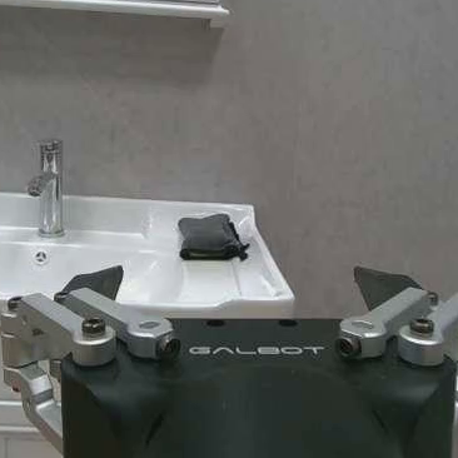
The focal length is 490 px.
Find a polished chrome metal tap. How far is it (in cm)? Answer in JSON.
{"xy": [44, 185], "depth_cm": 86.0}
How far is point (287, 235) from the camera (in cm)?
104.7
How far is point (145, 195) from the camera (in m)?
1.02
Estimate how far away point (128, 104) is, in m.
1.00
